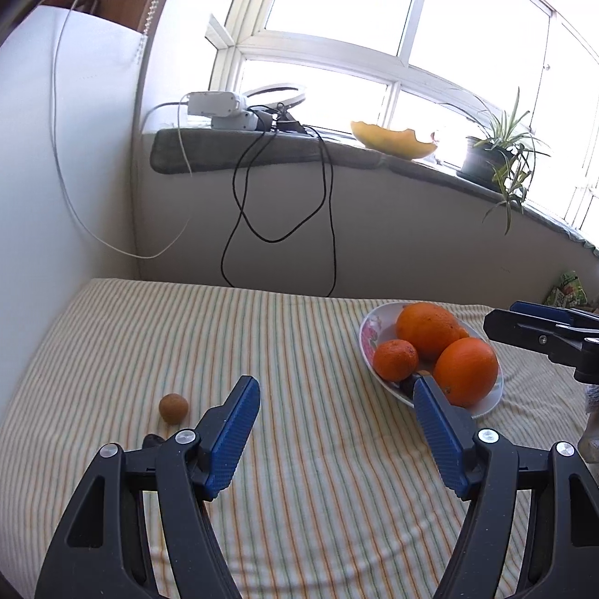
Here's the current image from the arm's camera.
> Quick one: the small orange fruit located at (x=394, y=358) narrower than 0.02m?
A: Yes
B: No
B
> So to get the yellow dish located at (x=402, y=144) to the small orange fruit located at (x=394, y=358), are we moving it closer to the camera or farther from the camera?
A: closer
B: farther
A
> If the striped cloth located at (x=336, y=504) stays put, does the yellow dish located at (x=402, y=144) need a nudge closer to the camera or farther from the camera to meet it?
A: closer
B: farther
A
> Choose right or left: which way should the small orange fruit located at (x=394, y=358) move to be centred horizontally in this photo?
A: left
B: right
A
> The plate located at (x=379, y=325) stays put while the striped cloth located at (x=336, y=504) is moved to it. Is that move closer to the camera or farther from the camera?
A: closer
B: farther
B
